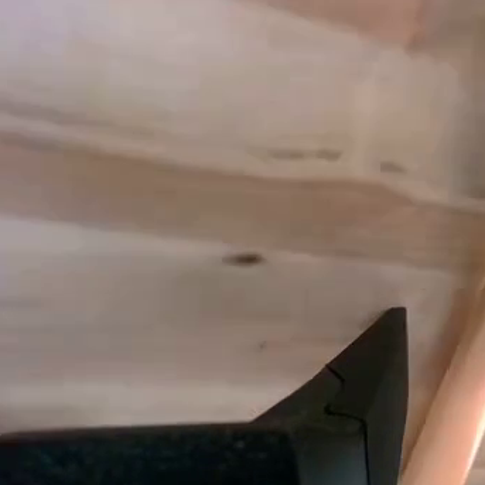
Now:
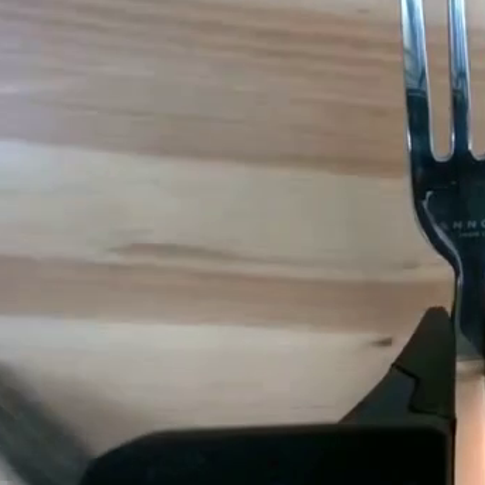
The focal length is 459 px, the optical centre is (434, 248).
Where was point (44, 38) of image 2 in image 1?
out of view
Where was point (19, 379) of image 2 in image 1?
out of view
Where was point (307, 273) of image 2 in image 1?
[122, 149]
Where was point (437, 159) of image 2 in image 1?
moved
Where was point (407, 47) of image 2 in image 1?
out of view
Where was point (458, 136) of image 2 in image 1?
moved
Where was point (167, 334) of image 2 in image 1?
out of view
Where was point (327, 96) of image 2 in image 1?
out of view
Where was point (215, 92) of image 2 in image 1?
out of view
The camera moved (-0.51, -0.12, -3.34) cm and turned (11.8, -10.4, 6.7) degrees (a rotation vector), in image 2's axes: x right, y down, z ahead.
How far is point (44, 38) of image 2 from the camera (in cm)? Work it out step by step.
In image 1: out of view, so can't triangulate
Depth ≈ 9.0 cm
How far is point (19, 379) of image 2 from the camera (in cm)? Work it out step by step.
In image 1: out of view, so can't triangulate
Depth ≈ 11.8 cm
